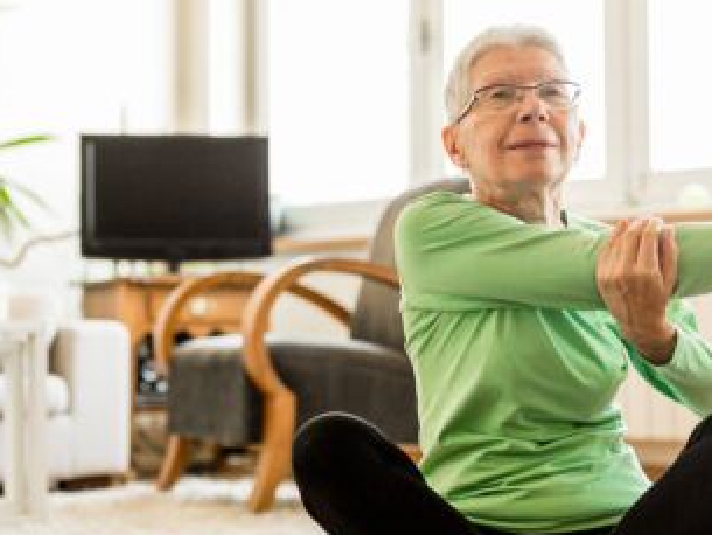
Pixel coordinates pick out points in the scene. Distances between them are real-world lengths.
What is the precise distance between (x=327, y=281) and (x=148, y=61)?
114 centimetres

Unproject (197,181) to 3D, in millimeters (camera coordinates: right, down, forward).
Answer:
(-549, -300, 5656)

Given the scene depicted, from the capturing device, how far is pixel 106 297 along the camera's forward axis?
5572mm

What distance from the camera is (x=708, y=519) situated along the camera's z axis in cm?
170

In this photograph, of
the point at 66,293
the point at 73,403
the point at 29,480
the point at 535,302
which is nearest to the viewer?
the point at 535,302

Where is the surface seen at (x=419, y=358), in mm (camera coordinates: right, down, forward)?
(72, 106, 1912)

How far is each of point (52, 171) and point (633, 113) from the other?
2112 millimetres

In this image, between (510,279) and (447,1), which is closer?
(510,279)

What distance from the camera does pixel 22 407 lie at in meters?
3.60

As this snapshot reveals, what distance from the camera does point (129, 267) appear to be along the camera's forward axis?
20.2 feet

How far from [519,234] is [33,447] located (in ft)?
6.96

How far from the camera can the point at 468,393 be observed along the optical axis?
1804 mm

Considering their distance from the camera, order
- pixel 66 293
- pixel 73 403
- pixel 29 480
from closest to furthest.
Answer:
pixel 29 480 < pixel 73 403 < pixel 66 293

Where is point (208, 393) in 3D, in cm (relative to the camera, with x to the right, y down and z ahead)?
(-36, 31, 404)

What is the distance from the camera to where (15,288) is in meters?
5.37

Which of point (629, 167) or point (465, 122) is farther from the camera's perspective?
point (629, 167)

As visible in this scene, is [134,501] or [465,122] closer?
[465,122]

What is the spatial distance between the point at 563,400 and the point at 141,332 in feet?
12.3

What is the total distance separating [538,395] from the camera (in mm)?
1802

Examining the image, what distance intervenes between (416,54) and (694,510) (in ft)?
14.7

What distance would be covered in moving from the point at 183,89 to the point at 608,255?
5.02m

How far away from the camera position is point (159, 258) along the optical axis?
560cm

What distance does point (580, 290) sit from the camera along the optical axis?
1.68 m
